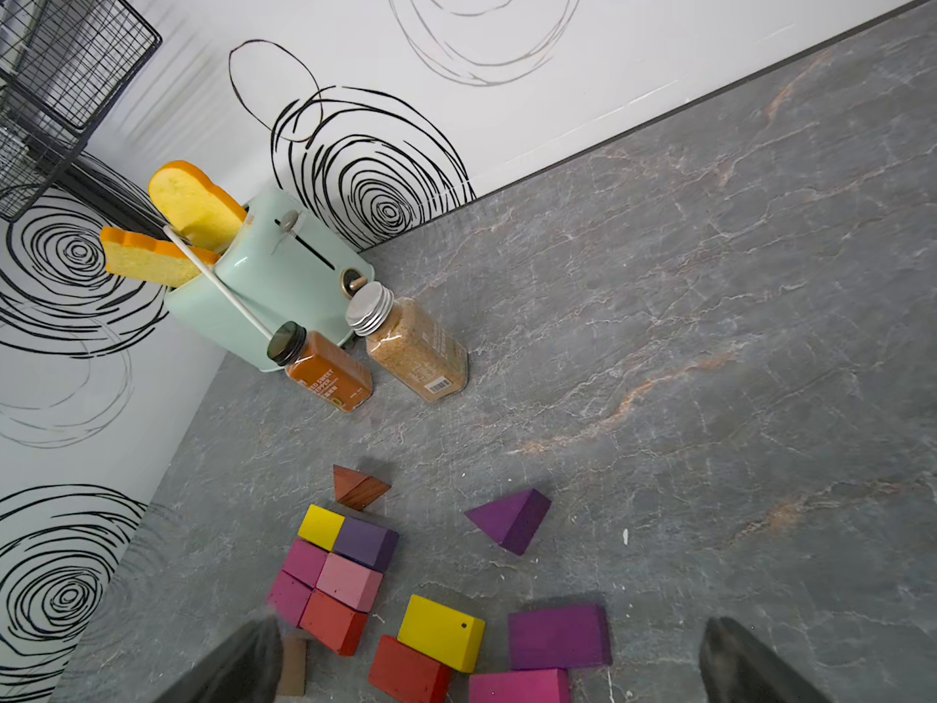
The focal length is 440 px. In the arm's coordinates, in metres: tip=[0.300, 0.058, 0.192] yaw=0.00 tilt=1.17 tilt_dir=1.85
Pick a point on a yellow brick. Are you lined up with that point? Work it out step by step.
Yellow brick: pixel (440, 632)
Going straight down, the gripper lands at: (695, 693)
Offset right in the picture ≈ -0.152 m
Offset up in the picture ≈ 0.036 m
Picture right, in the arm's axes = (cos(yaw), sin(yaw)) = (cos(0.00), sin(0.00)) = (1.000, 0.000)
Picture up, in the arm's axes = (-sin(yaw), cos(yaw)) = (0.000, 1.000)
Move = offset right × picture right + offset up × picture up = -0.152 × (1.000, 0.000) + 0.036 × (0.000, 1.000) = (-0.152, 0.036) m
New position = tip + move = (0.300, 0.058) + (-0.152, 0.036) = (0.148, 0.094) m
Distance to move = √((-0.152)² + 0.036²) = 0.156 m
Lined up (within 0.02 m)? 0.156 ≥ 0.02, so no
